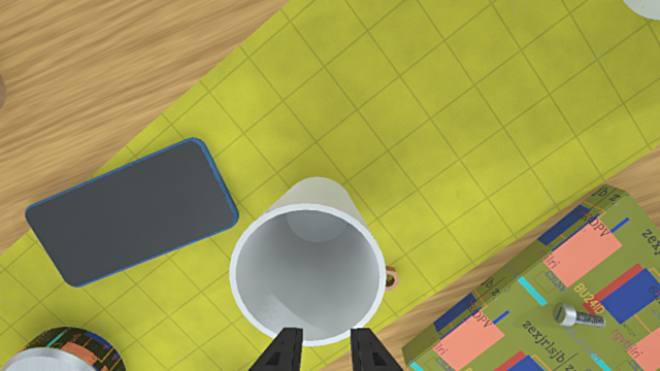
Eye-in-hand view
**Question:** What distance separates the bolt at (570, 316) from the cup at (308, 265)? Use centimeters. Answer in a sentence.
**Answer:** In the real scene, the bolt at (570, 316) and the cup at (308, 265) are separated by 18.4 centimetres, point to point.

**Question:** What's the distance to the book at (547, 273) from the camera position? Use centimeters. Answer in a sentence.
**Answer:** The book at (547, 273) has a depth from the camera of 27.0 centimetres.

**Question:** Along the viewing direction, how far away is the nut at (393, 280)? Use centimeters. Answer in a sentence.
**Answer:** Relative to the camera, the nut at (393, 280) sits at a depth of 29.2 centimetres.

**Question:** For the log: distance between pixel (414, 135) and the book at (547, 273)? Use centimeters. Answer in a sentence.
**Answer:** In the real scene, pixel (414, 135) and the book at (547, 273) are separated by 13.7 centimetres, point to point.

**Question:** Range to the phone at (134, 213)? Use centimeters. Answer in a sentence.
**Answer:** The camera is separated from the phone at (134, 213) by 27.8 centimetres.

**Question:** Measure the phone at (134, 213) to the nut at (393, 280), straight line. Use centimeters. Answer in a sentence.
**Answer:** The vector from the phone at (134, 213) to the nut at (393, 280) has a length of 19.9 centimetres.

**Question:** Quick one: depth of the cup at (308, 265)? Use centimeters. Tell me briefly.
**Answer:** The depth of the cup at (308, 265) is 25.6 centimetres.

**Question:** how far apart pixel (161, 79) and pixel (240, 231)
Use centimeters. Answer in a sentence.
**Answer:** Measured point to point, pixel (161, 79) and pixel (240, 231) are 12.1 centimetres apart.

